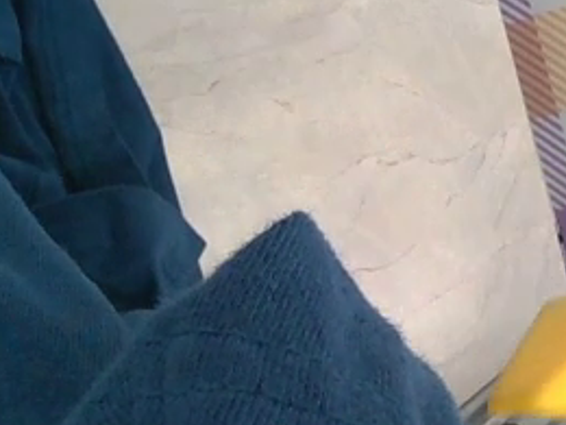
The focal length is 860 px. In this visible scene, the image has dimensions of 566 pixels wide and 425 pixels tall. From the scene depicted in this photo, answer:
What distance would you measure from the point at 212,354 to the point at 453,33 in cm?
57.6

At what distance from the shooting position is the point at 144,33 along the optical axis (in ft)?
1.439

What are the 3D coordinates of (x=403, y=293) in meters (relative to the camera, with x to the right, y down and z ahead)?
(0.078, 0.052, 0.544)

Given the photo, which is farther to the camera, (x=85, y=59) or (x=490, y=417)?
(x=490, y=417)

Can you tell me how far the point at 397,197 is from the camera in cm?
55.2

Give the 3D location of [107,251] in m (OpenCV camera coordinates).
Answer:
(-0.073, 0.017, 0.381)

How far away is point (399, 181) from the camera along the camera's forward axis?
555 mm

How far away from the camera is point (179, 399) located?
0.240ft

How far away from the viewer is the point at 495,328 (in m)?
0.607

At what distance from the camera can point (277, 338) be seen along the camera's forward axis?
0.077 meters

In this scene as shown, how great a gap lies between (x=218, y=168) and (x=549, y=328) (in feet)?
1.021

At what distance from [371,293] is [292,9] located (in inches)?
6.85

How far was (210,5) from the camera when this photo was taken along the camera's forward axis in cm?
46.9

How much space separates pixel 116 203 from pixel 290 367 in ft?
1.058

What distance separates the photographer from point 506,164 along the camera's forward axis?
2.122 feet

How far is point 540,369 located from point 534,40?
63.8cm

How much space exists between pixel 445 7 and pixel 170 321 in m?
0.573

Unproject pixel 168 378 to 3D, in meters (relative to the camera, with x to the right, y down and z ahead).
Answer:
(-0.009, 0.014, 0.075)

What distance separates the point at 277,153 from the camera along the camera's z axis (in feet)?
1.595
